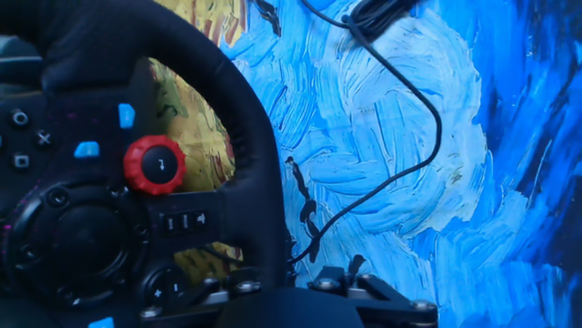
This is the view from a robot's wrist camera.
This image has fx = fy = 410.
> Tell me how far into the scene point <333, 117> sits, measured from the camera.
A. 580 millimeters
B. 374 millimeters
B. 374 millimeters
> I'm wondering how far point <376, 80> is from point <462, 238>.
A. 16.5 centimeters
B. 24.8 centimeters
A. 16.5 centimeters
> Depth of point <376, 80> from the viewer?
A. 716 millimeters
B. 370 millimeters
B. 370 millimeters
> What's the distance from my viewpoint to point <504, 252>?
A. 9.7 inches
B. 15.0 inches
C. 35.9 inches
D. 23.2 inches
B. 15.0 inches
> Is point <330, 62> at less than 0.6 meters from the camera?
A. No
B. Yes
B. Yes
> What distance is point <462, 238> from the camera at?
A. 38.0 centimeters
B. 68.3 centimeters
A. 38.0 centimeters
